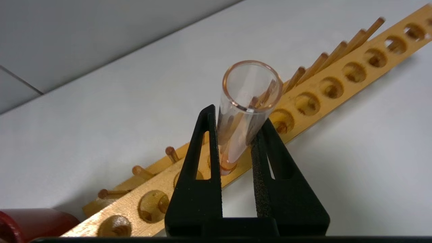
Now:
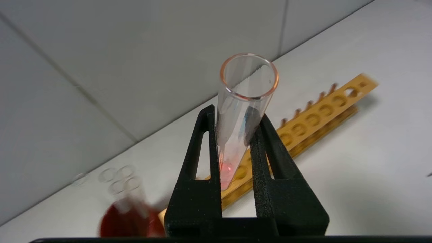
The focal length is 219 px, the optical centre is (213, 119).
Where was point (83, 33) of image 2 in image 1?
out of view
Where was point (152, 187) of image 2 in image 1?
[64, 172]
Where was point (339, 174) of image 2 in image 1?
[364, 160]
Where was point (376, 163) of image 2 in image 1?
[415, 147]
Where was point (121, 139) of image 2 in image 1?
[4, 85]
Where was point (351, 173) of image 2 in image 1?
[381, 160]
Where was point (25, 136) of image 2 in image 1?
out of view
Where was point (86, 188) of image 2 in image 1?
out of view
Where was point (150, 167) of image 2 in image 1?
[63, 137]
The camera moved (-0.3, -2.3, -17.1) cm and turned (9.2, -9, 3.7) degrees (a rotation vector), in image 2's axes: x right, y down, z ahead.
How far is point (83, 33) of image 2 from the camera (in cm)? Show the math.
Same point in image 1: out of view, so can't triangulate
Depth by eye ≈ 26.8 cm
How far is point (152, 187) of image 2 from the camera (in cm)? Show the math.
Same point in image 1: (64, 172)
Lens distortion: small
Without the rotation = (64, 172) rotated by (-9.2, 9, -3.7) degrees = (108, 213)
Parallax in x = 108 - 152 = -44 px
Pixels from centre = 108 - 213 = -105 px
Depth = (focal length · move right - pixels from centre · move ahead) / parallax = (219 · (-0.3) - (-105) · (-17.1)) / (-44) = (-65.7 - 1795.5) / (-44) = -1861.2 / (-44) = 42.3 cm
